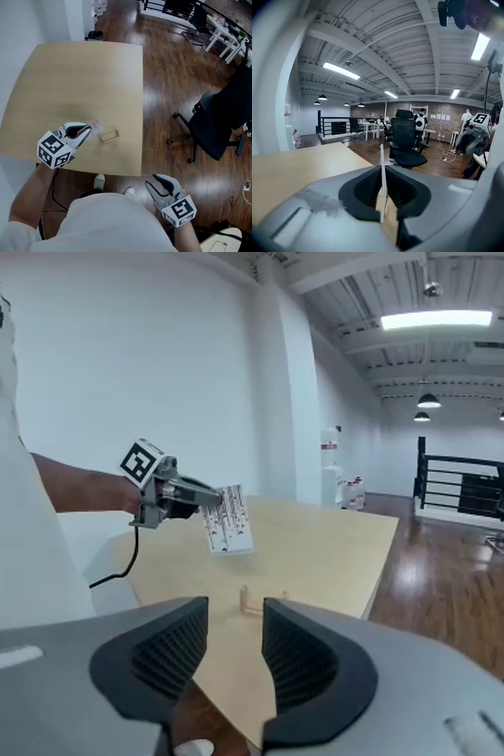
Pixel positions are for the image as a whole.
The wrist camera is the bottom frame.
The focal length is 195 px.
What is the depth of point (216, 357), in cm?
111.4
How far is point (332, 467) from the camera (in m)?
1.987
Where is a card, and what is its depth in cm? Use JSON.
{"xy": [229, 519], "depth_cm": 36.0}
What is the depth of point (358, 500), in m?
2.821
